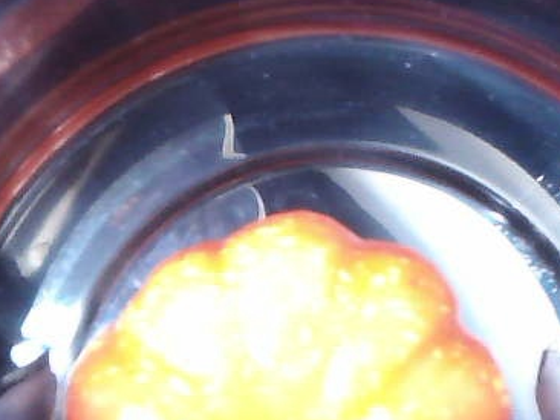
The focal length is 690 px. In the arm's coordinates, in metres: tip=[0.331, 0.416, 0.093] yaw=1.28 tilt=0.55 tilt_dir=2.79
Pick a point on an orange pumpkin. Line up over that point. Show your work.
Orange pumpkin: at (256, 359)
Spot straight below the gripper: (299, 367)
Error right in the image ≈ -0.008 m
Error up in the image ≈ 0.001 m
Image right, in the arm's axes = (cos(yaw), sin(yaw)) = (cos(1.28), sin(1.28)) = (0.287, 0.958)
Image up, in the arm's axes = (-sin(yaw), cos(yaw)) = (-0.958, 0.287)
Move = error right · image right + error up · image up = -0.008 · (0.287, 0.958) + 0.001 · (-0.958, 0.287) = (-0.003, -0.007) m
Target = tip + move = (0.331, 0.416) + (-0.003, -0.007) = (0.328, 0.409) m
Distance to move = √((-0.003)² + (-0.007)²) = 0.008 m
Lined up already (within 0.02 m)? 0.008 < 0.02, so yes
